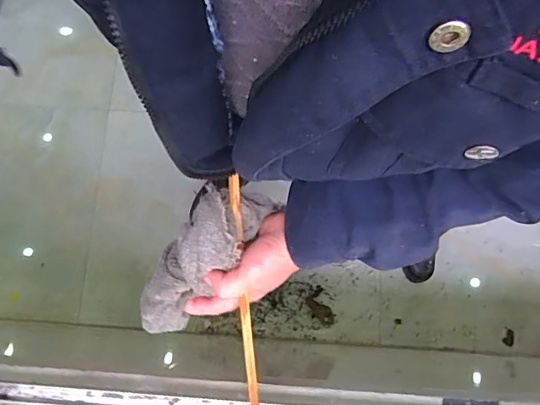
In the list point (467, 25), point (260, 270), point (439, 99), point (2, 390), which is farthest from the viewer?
point (2, 390)

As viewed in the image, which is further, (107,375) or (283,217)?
(107,375)

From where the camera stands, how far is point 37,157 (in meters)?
1.324

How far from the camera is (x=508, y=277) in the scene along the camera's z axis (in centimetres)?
120.9

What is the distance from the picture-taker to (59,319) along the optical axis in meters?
1.260

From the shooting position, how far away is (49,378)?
0.506 metres

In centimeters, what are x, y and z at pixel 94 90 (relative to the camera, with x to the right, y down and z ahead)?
(-49.8, -31.9, 135.2)

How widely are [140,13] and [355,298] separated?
1088 mm

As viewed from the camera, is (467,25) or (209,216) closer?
(467,25)

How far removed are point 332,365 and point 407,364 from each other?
179mm

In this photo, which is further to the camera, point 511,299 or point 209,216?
point 511,299

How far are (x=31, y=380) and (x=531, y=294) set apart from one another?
1141 mm

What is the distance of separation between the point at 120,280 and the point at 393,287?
2.308ft

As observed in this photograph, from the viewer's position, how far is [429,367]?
1126 mm

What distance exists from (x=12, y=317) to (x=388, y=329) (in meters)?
0.968

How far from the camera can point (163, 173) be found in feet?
4.239

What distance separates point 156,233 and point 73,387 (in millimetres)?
777

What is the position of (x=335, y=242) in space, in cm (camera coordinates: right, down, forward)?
(5.6, 3.4, 40.8)

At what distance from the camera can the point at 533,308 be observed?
1.182 m

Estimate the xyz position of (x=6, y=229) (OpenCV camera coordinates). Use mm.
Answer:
(-708, 72, 1275)

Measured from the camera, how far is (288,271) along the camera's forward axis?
0.436m

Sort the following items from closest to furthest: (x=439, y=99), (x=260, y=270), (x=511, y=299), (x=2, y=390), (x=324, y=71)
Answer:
(x=324, y=71) → (x=439, y=99) → (x=260, y=270) → (x=2, y=390) → (x=511, y=299)

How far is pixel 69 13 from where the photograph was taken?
4.390 feet
